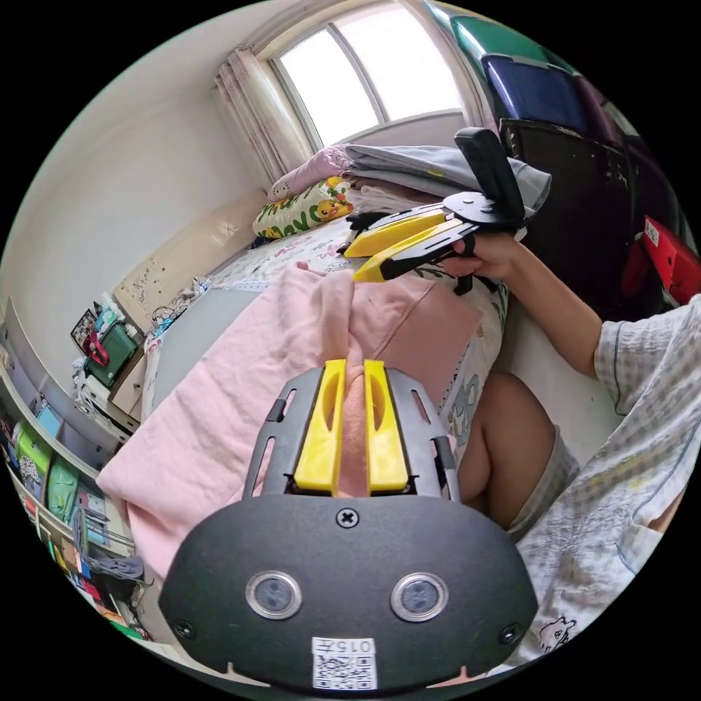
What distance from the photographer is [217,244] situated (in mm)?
1910

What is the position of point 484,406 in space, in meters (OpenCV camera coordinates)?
(0.287, 0.106, 0.383)

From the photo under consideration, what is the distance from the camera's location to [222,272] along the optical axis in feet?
5.761

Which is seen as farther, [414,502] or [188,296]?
[188,296]

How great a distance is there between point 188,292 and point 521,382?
226.8 centimetres

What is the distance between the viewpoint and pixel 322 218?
4.240ft

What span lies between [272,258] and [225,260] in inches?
62.27

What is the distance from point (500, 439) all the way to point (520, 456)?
2.34 inches

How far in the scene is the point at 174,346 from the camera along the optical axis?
73.9cm

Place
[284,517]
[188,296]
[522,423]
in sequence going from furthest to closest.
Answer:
[188,296] > [522,423] > [284,517]

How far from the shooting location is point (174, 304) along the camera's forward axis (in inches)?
56.42

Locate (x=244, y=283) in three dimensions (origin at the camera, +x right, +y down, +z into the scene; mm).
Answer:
(-518, -353, 865)

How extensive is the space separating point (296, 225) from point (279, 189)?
0.575m

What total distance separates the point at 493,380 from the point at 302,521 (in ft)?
1.548

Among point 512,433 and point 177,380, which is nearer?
point 512,433

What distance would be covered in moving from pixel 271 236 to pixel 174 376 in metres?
1.713

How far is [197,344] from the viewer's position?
0.585 metres

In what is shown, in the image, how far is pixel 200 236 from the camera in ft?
5.704

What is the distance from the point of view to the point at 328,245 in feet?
2.487

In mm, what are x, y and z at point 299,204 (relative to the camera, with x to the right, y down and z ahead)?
(-420, -1206, 1315)

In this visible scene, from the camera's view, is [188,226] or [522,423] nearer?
[522,423]

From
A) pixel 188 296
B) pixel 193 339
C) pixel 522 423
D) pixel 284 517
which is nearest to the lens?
pixel 284 517

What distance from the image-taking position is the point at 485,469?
14.30 inches
